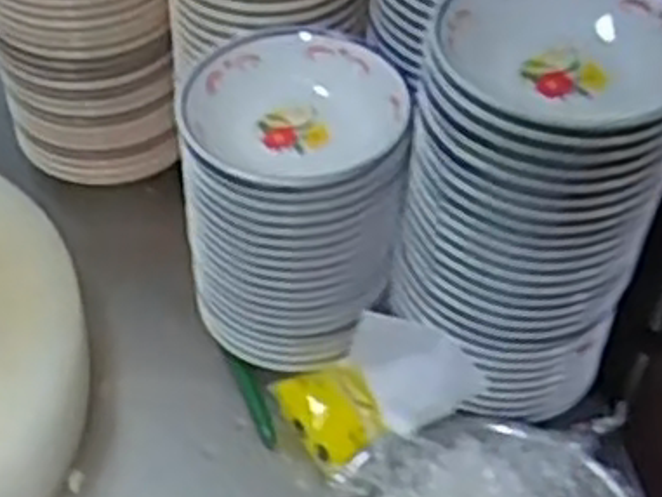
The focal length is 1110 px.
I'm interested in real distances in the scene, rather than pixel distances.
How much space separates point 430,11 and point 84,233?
37.4cm

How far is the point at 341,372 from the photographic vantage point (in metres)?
0.674

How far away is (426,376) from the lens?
2.169ft

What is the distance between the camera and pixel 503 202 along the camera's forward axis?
59.5cm

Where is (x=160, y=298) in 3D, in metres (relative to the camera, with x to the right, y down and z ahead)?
(-0.124, 0.036, 0.803)

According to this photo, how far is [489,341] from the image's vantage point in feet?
2.121

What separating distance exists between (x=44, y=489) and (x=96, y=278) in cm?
19.8

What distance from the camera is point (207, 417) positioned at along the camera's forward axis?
0.742 meters

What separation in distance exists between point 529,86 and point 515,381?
184 millimetres

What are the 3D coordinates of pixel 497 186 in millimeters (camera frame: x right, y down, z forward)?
(87, -32, 589)

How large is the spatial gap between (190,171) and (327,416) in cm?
17.4

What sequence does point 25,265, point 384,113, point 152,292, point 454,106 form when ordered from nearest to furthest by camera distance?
point 454,106 < point 384,113 < point 25,265 < point 152,292

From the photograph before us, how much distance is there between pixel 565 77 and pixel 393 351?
0.615 ft

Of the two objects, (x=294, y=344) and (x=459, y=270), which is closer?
(x=459, y=270)

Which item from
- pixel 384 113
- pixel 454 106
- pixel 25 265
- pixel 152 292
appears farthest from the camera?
pixel 152 292

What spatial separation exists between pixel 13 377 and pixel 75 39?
0.234 metres

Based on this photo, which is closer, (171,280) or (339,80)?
(339,80)

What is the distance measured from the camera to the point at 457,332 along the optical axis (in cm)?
64.5

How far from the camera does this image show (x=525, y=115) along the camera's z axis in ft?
1.864

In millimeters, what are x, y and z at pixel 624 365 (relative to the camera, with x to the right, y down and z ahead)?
(182, 73, 708)

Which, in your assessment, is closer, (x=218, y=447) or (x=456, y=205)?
(x=456, y=205)

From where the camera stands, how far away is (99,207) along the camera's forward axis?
859 mm

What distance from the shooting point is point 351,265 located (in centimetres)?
66.3
